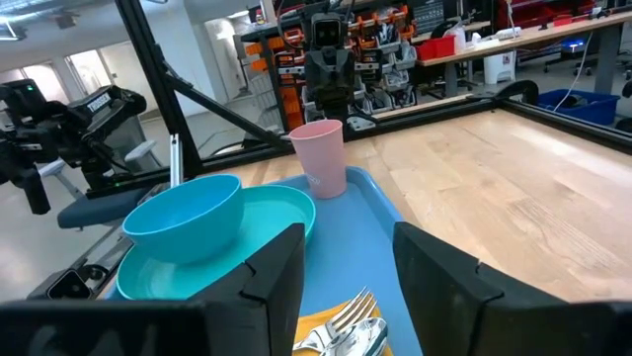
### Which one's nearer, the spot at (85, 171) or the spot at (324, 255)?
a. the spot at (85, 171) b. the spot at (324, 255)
b

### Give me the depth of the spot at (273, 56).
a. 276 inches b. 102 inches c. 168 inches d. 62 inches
b

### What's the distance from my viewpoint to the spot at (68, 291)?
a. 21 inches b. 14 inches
b

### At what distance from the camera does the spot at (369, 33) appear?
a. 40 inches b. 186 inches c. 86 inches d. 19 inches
c

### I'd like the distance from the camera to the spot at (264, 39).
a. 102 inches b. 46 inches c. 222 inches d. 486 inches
a

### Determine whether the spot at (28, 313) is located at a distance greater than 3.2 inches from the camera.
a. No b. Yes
a

